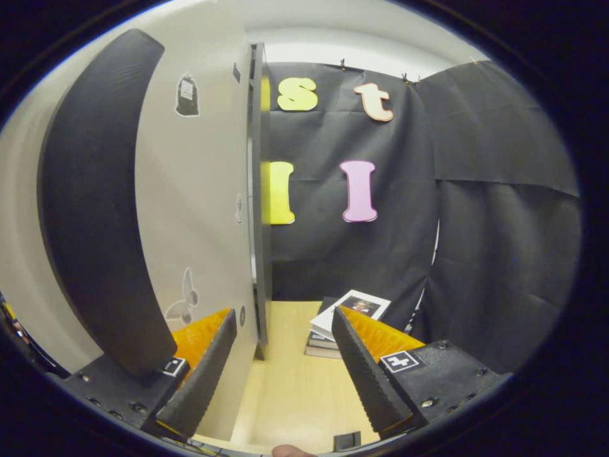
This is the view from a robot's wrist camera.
* **point (x=273, y=156) z distance from camera (inches):** 30.7
* **dist point (x=276, y=168) to point (x=273, y=156) (inches):** 2.5
* **d(point (x=402, y=214), point (x=305, y=264)) (inches):** 19.3
* **range to point (x=402, y=214) (inches):** 32.1
* **sensor-to-point (x=276, y=168) distance (inches):** 30.8
* **point (x=305, y=264) camera depth (inches):** 32.7
